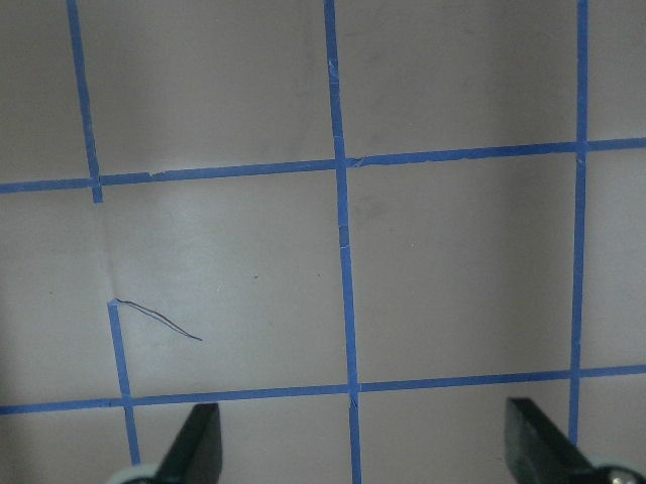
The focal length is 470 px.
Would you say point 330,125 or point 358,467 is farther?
point 358,467

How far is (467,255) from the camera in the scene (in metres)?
0.48

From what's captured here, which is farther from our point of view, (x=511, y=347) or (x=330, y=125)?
(x=511, y=347)

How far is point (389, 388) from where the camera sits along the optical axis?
1.670 feet

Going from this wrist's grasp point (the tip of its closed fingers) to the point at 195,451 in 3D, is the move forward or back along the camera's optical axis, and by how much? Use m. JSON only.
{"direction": "back", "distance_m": 0.042}

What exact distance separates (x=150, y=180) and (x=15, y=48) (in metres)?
0.18

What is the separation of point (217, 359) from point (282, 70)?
30.5 cm

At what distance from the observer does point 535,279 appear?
0.49 m

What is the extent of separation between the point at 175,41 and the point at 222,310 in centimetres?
26.9

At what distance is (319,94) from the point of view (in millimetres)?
456

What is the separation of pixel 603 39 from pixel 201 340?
1.640 ft

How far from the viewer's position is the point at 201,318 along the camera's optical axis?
1.626 ft

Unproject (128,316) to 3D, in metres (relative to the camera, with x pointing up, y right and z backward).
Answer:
(-0.078, -0.207, -0.495)

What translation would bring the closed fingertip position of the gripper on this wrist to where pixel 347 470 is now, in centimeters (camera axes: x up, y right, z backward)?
(-19.9, 1.4, -36.6)

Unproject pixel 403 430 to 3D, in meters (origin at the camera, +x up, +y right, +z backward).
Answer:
(-0.207, 0.086, -0.517)

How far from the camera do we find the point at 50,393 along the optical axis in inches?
20.12

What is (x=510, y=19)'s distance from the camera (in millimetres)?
443

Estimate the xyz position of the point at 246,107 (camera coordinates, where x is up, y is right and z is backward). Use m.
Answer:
(0.132, -0.076, -0.458)

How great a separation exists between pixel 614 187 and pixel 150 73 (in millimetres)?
471

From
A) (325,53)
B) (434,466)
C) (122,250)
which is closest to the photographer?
(325,53)

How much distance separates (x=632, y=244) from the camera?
0.48m

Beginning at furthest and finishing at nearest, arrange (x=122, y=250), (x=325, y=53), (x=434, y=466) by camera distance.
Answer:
(x=434, y=466) > (x=122, y=250) > (x=325, y=53)

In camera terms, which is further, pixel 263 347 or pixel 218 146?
pixel 263 347

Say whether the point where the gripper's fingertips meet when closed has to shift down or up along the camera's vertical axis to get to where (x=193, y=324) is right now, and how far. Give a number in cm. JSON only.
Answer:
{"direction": "down", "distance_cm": 2.9}

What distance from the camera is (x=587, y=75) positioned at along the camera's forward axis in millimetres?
452

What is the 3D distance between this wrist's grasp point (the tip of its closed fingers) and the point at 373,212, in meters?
0.33

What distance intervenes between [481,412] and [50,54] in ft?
1.88
